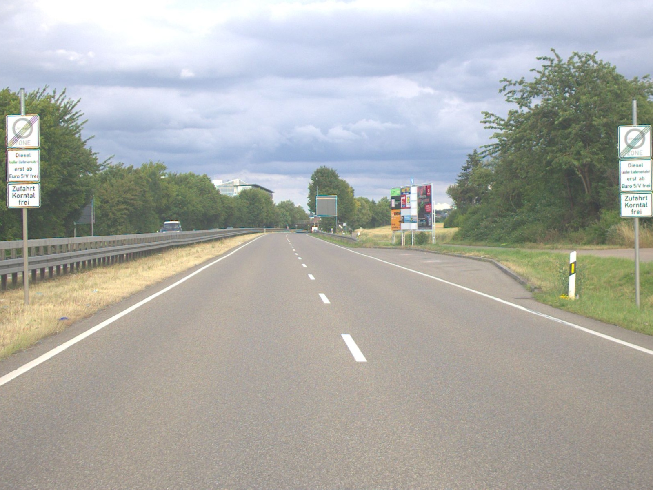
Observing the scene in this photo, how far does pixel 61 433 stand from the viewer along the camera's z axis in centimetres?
1021

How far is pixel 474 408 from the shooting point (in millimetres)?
11904

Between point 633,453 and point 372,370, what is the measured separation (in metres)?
5.65

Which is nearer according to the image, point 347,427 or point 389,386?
point 347,427

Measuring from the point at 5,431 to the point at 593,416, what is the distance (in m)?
4.66

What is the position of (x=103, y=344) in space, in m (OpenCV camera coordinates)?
(-2.84, 1.26, 17.80)

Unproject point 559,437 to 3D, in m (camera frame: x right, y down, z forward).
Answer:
(1.73, 1.41, 10.39)

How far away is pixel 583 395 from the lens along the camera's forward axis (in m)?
12.8

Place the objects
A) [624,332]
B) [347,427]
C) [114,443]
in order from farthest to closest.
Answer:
[624,332] → [347,427] → [114,443]

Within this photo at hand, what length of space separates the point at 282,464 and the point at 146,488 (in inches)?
44.8

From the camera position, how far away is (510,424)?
10.9m

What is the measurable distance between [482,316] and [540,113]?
4650cm

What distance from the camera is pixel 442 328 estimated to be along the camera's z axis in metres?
20.9

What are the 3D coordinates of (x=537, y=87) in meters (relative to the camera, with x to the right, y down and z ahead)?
(10.76, -7.99, 71.35)

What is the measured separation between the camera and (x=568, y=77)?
70761 mm

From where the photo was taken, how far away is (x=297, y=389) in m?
13.1

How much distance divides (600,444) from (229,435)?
2673 millimetres

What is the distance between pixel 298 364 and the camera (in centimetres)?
1549

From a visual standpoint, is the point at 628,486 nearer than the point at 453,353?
Yes

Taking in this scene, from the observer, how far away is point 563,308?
25905mm

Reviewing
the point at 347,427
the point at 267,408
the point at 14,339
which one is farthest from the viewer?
the point at 14,339

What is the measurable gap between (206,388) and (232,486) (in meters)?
4.96

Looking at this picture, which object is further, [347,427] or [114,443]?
[347,427]
